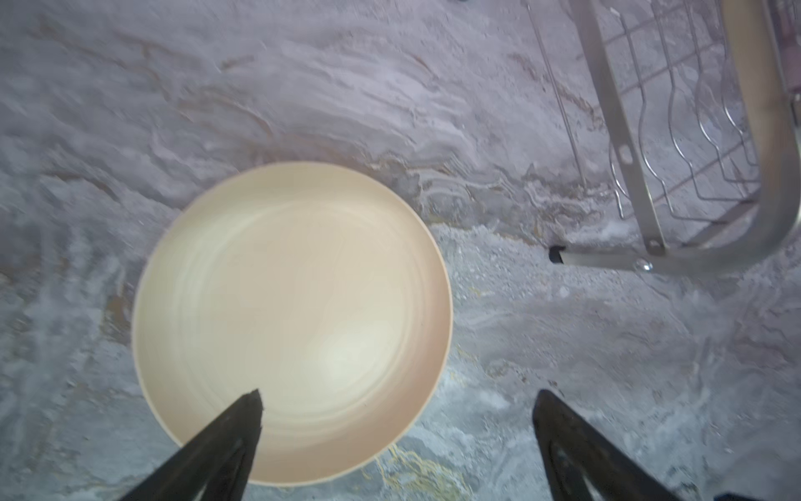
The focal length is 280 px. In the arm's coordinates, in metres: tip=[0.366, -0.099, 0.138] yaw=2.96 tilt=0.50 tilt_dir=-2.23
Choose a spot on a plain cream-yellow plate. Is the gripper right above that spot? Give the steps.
Plain cream-yellow plate: at (293, 296)
Going straight down, the gripper lands at: (354, 311)
Error right in the image ~ -0.044 m
Error up in the image ~ 0.013 m
Image right, in the arm's axes = (cos(yaw), sin(yaw)) = (cos(2.96), sin(2.96)) = (-0.984, 0.181)
Image up, in the arm's axes = (-sin(yaw), cos(yaw)) = (-0.181, -0.984)
Move = error right * image right + error up * image up = -0.044 * (-0.984, 0.181) + 0.013 * (-0.181, -0.984) = (0.041, -0.021) m
Goal = tip + move = (0.366, -0.099) + (0.041, -0.021) = (0.407, -0.120) m
Length of the move = sqrt(0.041**2 + (-0.021)**2) = 0.046 m
Lined up (within 0.02 m)? 0.046 >= 0.02, so no
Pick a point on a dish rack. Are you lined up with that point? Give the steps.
Dish rack: at (707, 183)
Going straight down, the gripper lands at: (354, 311)
Error right in the image ~ 0.387 m
Error up in the image ~ 0.109 m
Image right, in the arm's axes = (cos(yaw), sin(yaw)) = (cos(2.96), sin(2.96)) = (-0.984, 0.181)
Image up, in the arm's axes = (-sin(yaw), cos(yaw)) = (-0.181, -0.984)
Move = error right * image right + error up * image up = 0.387 * (-0.984, 0.181) + 0.109 * (-0.181, -0.984) = (-0.401, -0.037) m
Goal = tip + move = (0.366, -0.099) + (-0.401, -0.037) = (-0.035, -0.136) m
Length of the move = sqrt((-0.401)**2 + (-0.037)**2) = 0.403 m
Lined up (within 0.02 m)? 0.403 >= 0.02, so no
